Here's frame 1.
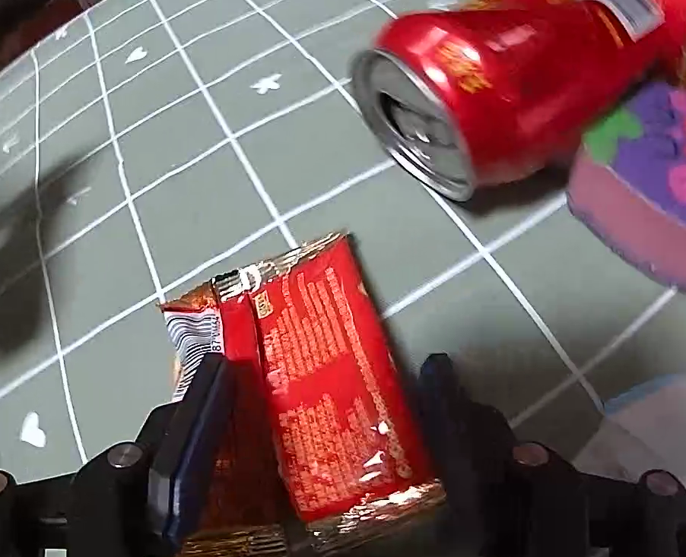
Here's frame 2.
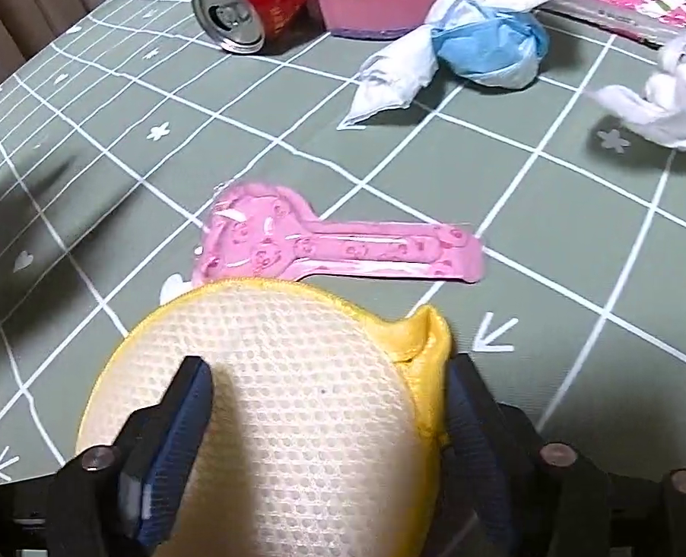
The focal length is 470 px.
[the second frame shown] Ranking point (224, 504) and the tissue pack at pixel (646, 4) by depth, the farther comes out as the tissue pack at pixel (646, 4).
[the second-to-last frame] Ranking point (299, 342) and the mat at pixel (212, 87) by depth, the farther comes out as the mat at pixel (212, 87).
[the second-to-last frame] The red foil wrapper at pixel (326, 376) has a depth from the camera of 12 cm.
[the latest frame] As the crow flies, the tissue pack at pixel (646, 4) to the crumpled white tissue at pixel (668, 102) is 8 cm.
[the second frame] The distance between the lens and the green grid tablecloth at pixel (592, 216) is 14 cm.
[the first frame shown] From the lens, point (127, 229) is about 17 cm away.
